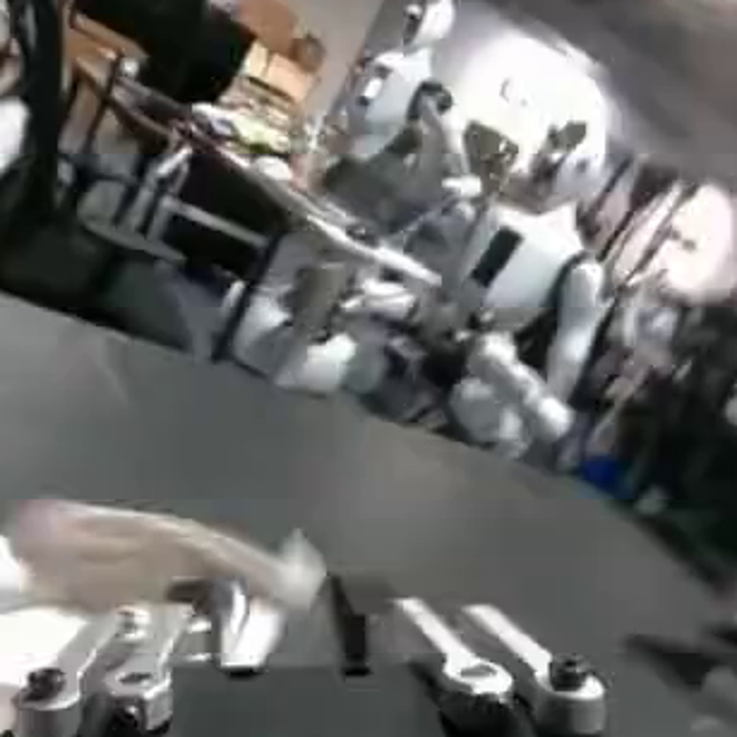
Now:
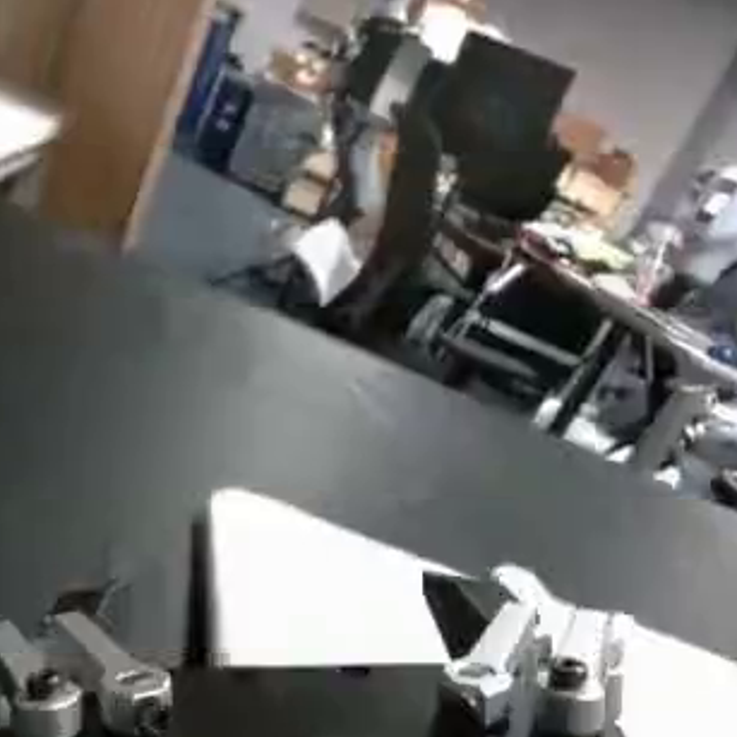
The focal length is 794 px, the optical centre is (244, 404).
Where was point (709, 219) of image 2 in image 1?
[367, 104]
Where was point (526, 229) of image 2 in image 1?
[196, 111]
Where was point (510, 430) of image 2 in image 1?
[14, 325]
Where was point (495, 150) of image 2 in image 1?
[152, 26]
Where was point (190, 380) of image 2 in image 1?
out of view
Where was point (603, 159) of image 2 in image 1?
[296, 44]
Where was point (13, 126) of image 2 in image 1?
out of view
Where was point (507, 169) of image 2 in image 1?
[168, 48]
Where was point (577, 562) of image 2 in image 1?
[11, 466]
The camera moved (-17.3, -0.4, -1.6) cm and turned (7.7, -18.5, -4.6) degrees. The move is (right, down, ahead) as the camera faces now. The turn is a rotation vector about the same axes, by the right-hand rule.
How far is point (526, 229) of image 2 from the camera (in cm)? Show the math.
In image 1: (196, 111)
Lens distortion: small
Without the rotation = (196, 111) rotated by (-7.7, 18.5, 4.6) degrees = (474, 227)
Disparity in x = 474 - 526 = -52 px
Pixels from centre = 474 - 244 = 230 px
Depth = (focal length * move right - pixels from centre * move ahead) / disparity = (794 * (-17.3) - 230 * (-1.6)) / (-52) = (-13736.2 - (-368)) / (-52) = -13368.2 / (-52) = 257.1 cm
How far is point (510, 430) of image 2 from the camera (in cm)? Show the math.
In image 1: (14, 325)
Lens distortion: small
Without the rotation = (14, 325) rotated by (-7.7, 18.5, 4.6) degrees = (280, 426)
Disparity in x = 280 - 510 = -230 px
Pixels from centre = 280 - 244 = 36 px
Depth = (focal length * move right - pixels from centre * move ahead) / disparity = (794 * (-17.3) - 36 * (-1.6)) / (-230) = (-13736.2 - (-57.6)) / (-230) = -13678.6 / (-230) = 59.5 cm
